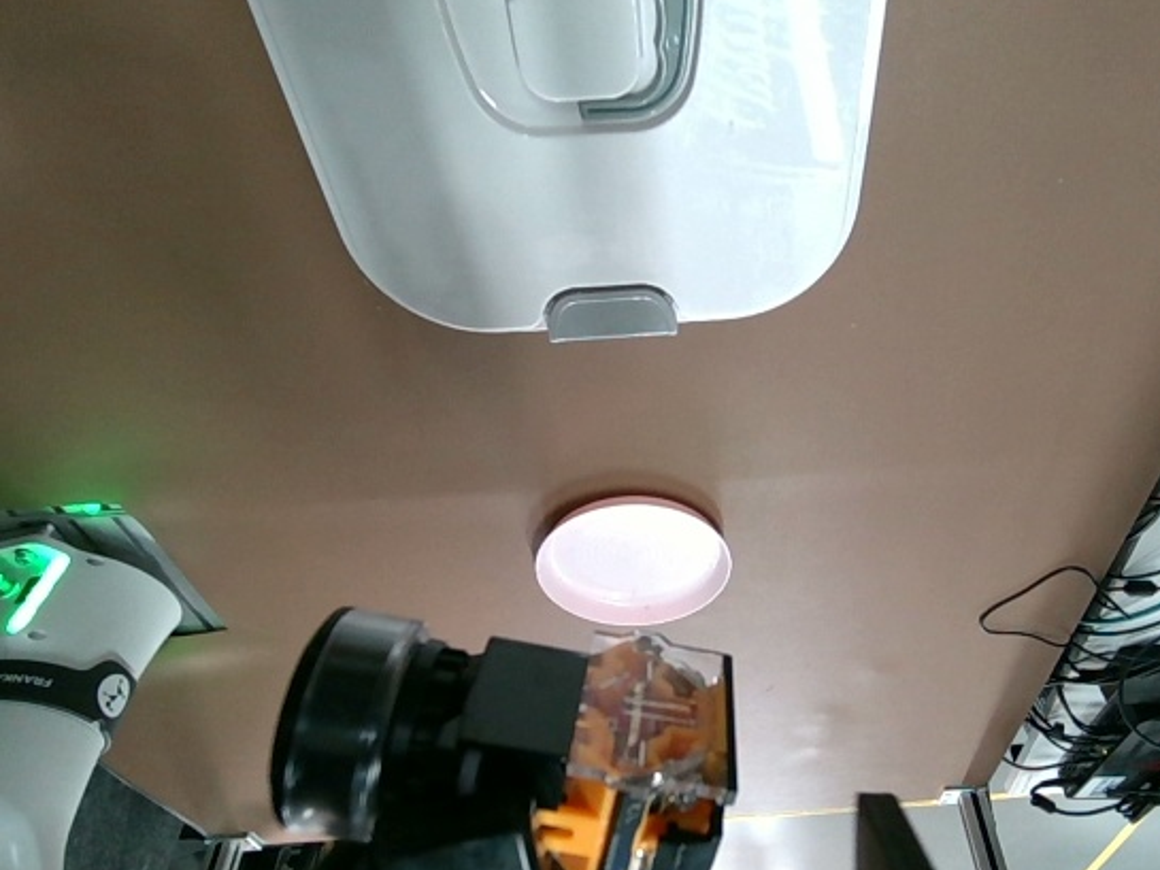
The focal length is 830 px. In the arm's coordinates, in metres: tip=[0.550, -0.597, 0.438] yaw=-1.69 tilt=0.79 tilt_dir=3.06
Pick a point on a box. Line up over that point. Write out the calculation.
Box: pixel (567, 149)
Spot straight below the gripper: (636, 802)
Error right in the picture ≈ -0.027 m
Error up in the picture ≈ 0.000 m
Picture right, in the arm's axes = (cos(yaw), sin(yaw)) = (cos(-1.69), sin(-1.69)) = (-0.119, -0.993)
Picture up, in the arm's axes = (-sin(yaw), cos(yaw)) = (0.993, -0.119)
Move = error right · picture right + error up · picture up = -0.027 · (-0.119, -0.993) + 0.000 · (0.993, -0.119) = (0.003, 0.027) m
New position = tip + move = (0.550, -0.597) + (0.003, 0.027) = (0.553, -0.570) m
Distance to move = √(0.003² + 0.027²) = 0.027 m
Already lined up (within 0.02 m)? 0.027 ≥ 0.02, so no
